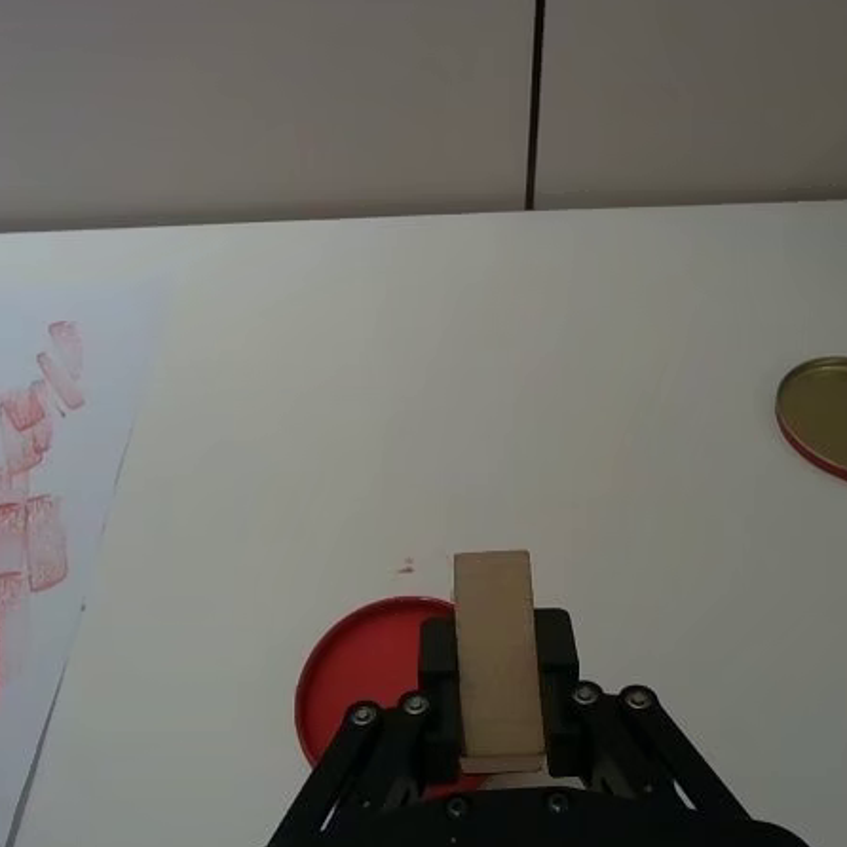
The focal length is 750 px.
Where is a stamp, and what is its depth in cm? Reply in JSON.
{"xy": [496, 656], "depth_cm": 16.2}
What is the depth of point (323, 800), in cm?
12.6
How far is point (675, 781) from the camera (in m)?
0.13
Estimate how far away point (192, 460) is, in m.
0.28
